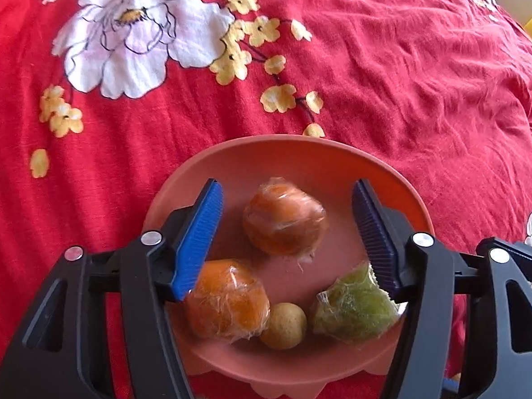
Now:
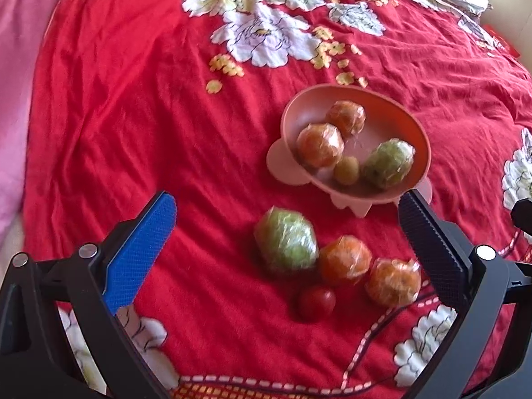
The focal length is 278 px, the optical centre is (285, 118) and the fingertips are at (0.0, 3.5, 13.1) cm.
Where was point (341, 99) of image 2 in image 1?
[271, 172]
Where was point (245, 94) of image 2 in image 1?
[82, 179]
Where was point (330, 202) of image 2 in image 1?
[253, 392]
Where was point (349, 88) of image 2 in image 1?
[286, 136]
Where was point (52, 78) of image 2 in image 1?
out of view
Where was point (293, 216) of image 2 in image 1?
out of view
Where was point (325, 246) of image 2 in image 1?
out of view
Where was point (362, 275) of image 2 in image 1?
out of view
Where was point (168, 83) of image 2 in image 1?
out of view
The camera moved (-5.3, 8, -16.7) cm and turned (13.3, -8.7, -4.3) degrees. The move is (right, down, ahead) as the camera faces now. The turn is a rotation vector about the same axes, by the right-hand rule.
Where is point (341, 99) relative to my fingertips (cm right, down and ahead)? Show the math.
Match in image 1: (271, 172)
Lens distortion: small
Corrected for the turn = (271, 172) rotated by (-13.3, 8.7, 4.3) degrees = (307, 244)
Parallax in y = 244 - 99 = 145 px
Pixels from centre = 244 - 118 = 126 px
Depth = (focal length · move down - pixels from centre · move ahead) / parallax = (278 · 8 - 126 · (-16.7)) / 145 = (2224 - (-2104.2)) / 145 = 4328.2 / 145 = 29.8 cm
Right of the camera ≈ 6.2 cm
Down from the camera ≈ -2.1 cm
Offset = (right, down, depth) - fingertips = (6.2, -2.1, 29.8) - (0.0, 3.5, 13.1) = (6.2, -5.6, 16.7) cm
Between the fingers? no
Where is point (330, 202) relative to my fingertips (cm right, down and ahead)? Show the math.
Match in image 1: (253, 392)
Lens distortion: too large to triangulate
Estimated depth ≈ 23.3 cm
Right of the camera ≈ 4.0 cm
Down from the camera ≈ 7.3 cm
Offset = (right, down, depth) - fingertips = (4.0, 7.3, 23.3) - (0.0, 3.5, 13.1) = (4.0, 3.8, 10.2) cm
Between the fingers? no
